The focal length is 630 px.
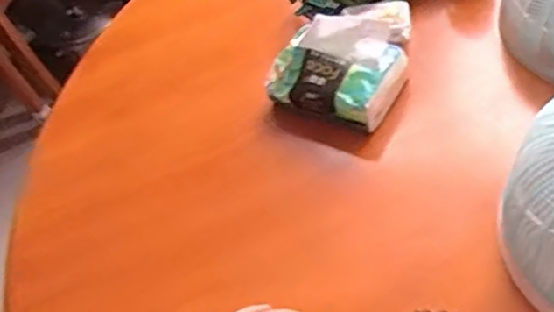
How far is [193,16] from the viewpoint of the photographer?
0.888m

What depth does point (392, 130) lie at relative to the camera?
687mm

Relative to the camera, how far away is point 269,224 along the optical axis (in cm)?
64.8

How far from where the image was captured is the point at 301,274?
0.599 m

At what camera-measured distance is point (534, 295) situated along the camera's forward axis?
508mm

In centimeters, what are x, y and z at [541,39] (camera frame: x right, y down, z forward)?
(28.7, -12.7, 64.0)

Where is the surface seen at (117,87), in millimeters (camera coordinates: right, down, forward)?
(-193, -89, 848)

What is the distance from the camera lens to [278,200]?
662 mm

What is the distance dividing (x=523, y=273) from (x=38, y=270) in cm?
46.0

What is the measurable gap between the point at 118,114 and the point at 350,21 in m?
0.311

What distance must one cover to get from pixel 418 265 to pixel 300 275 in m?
0.110

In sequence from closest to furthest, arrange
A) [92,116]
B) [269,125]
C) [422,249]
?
[422,249], [269,125], [92,116]

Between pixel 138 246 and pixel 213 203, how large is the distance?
3.23 inches

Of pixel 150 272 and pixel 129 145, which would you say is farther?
pixel 129 145

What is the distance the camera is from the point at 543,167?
477 millimetres

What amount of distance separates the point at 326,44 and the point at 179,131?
21.4 centimetres

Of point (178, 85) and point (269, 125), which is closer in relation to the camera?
point (269, 125)

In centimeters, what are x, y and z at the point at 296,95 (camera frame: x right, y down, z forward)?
(2.3, -6.6, 68.8)

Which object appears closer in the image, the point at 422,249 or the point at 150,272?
the point at 422,249

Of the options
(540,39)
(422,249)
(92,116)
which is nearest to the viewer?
(422,249)

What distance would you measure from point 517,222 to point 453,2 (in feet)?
1.551

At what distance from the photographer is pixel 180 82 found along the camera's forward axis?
32.72 inches

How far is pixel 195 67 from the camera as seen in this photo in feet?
2.753
